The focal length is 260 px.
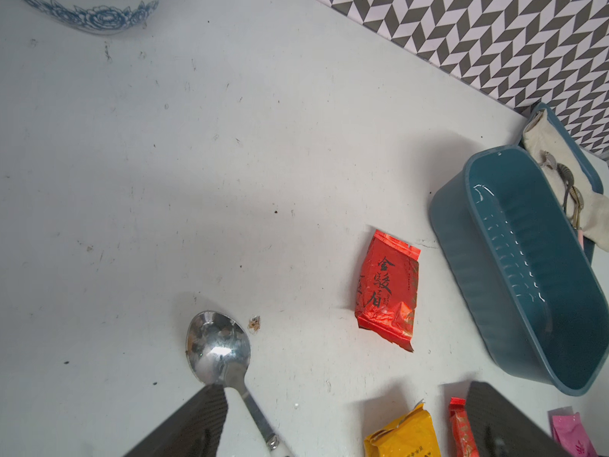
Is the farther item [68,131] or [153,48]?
[153,48]

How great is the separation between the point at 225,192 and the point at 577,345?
1.338ft

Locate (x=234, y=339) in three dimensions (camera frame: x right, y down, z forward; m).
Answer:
(-0.046, 0.070, 0.173)

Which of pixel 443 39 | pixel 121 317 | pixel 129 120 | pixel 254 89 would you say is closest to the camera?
pixel 121 317

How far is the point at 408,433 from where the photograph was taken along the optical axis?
0.617ft

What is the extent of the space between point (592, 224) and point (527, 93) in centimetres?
25.8

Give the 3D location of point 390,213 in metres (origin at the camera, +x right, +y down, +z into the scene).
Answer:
(0.095, -0.015, 0.275)

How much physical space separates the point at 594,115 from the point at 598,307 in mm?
483

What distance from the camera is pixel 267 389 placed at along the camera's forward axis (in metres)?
0.182

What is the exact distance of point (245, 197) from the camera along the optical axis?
220mm

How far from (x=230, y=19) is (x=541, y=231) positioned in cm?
44.3

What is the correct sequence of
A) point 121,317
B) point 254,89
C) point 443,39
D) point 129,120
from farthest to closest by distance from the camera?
point 443,39, point 254,89, point 129,120, point 121,317

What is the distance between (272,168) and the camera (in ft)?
0.782

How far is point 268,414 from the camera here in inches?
6.99

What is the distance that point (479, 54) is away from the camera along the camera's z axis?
41.8cm

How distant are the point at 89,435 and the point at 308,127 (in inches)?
10.57

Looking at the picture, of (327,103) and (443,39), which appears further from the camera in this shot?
(443,39)

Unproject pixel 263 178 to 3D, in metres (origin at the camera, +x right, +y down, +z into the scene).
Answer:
(-0.035, -0.041, 0.232)

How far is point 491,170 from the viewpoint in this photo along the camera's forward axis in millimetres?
317

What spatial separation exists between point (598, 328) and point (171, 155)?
470 mm

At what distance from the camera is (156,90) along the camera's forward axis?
0.219 meters

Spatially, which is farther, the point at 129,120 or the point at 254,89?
the point at 254,89

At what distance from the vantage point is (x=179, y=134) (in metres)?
0.215
